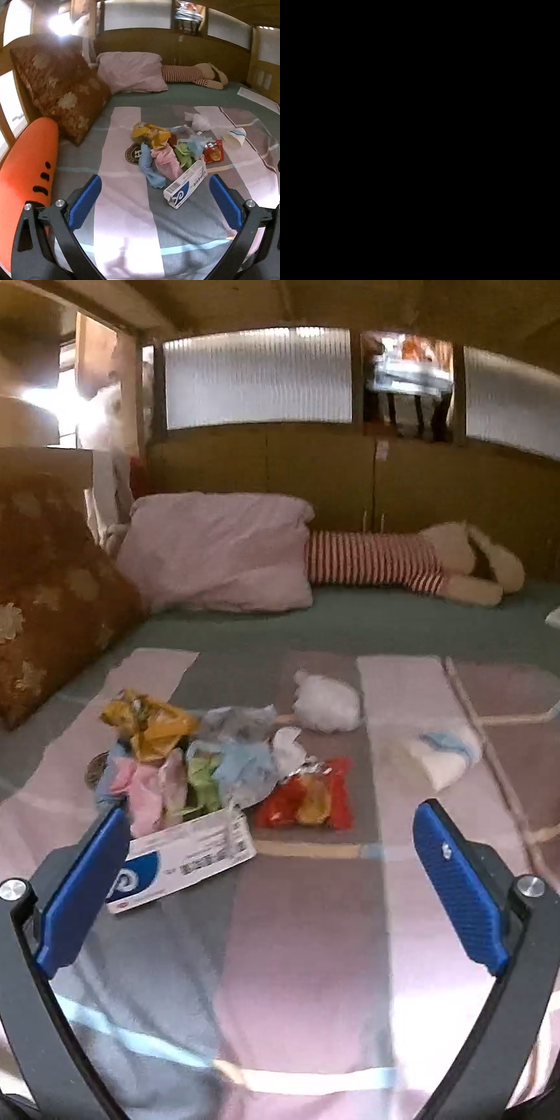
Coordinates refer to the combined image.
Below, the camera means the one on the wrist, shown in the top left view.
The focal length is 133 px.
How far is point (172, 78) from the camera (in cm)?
98.0
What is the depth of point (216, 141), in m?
0.37
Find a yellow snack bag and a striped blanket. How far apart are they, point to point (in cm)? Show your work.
Yellow snack bag: at (150, 134), depth ≈ 34.6 cm
Striped blanket: at (125, 194), depth ≈ 28.2 cm
Gap across the image ≈ 14.9 cm
Depth gap = 34.6 - 28.2 = 6.4 cm
Straight-line distance = √(gap across the image² + depth gap²) = √(14.9² + 6.4²) = 16.2 cm
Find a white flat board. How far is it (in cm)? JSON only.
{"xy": [260, 100], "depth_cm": 92.2}
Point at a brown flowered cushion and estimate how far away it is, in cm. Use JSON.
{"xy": [61, 94], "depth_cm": 36.1}
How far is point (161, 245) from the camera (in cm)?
19.2
